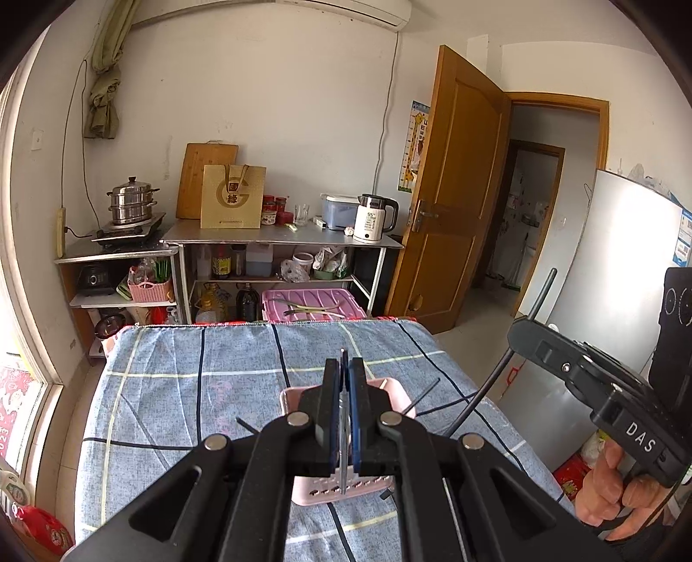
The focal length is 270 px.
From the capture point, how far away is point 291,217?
147.7cm

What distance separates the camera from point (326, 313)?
4.648ft

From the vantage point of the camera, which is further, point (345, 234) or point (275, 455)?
point (345, 234)

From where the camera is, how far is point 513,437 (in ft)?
1.27

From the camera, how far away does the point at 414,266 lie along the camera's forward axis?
5.048 feet

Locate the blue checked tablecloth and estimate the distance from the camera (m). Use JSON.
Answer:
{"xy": [194, 389], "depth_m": 0.397}

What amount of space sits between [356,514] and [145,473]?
0.982 feet

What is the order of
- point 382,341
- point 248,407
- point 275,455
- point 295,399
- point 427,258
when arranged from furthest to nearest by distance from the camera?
point 427,258 > point 382,341 > point 248,407 > point 295,399 > point 275,455

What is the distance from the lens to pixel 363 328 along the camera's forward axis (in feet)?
2.17

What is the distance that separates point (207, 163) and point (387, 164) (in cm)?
113.5

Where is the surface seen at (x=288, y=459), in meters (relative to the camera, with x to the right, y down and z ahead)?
(-0.015, 0.046, 0.065)

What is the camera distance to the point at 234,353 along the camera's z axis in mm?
500

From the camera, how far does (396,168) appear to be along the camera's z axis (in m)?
1.65

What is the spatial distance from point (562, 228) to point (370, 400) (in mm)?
3000

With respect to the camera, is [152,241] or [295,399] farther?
[152,241]

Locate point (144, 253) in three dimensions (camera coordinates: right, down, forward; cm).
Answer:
(-84.6, -19.0, 89.9)

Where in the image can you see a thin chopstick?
(344, 467)

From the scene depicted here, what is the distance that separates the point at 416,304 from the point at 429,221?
0.57m

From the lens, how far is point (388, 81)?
1.31 meters
